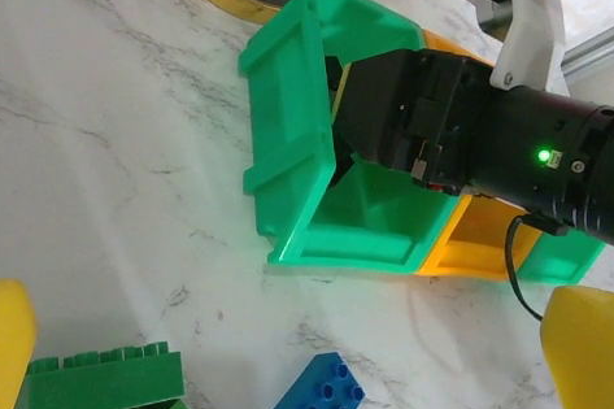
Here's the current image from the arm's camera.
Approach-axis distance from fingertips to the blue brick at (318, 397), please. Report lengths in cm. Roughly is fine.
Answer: 11 centimeters
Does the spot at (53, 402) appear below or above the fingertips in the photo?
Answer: Below
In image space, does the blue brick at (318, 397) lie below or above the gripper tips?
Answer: Below
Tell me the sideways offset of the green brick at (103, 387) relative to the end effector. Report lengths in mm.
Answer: 74 millimeters left
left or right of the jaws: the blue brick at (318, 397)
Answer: Right
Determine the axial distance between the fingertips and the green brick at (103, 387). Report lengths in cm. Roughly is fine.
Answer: 6 centimeters
